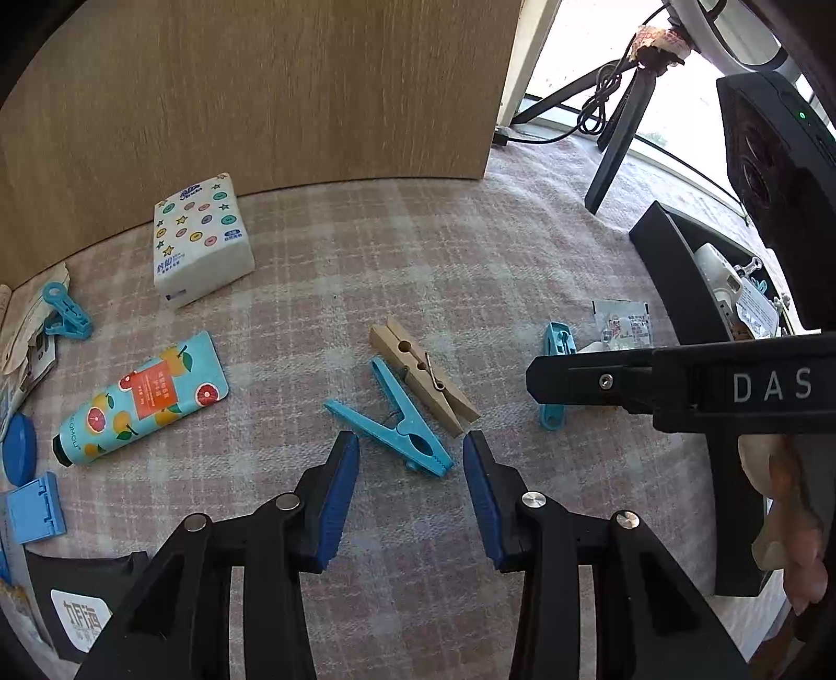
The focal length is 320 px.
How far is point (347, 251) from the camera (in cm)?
16.6
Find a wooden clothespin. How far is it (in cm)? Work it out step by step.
Position in the image: (396, 346)
Opposite edges: (377, 324), (458, 415)
Apparent span = sqrt((458 - 377)^2 + (415 - 324)^2) = 122 px
Real span ≈ 5.2 cm
Depth = focal length * real span / apparent span = 320 * 5.2 / 122 = 13.6 cm
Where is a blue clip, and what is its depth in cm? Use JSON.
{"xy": [410, 438], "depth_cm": 12.2}
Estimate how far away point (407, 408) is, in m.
0.12
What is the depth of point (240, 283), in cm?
14.8
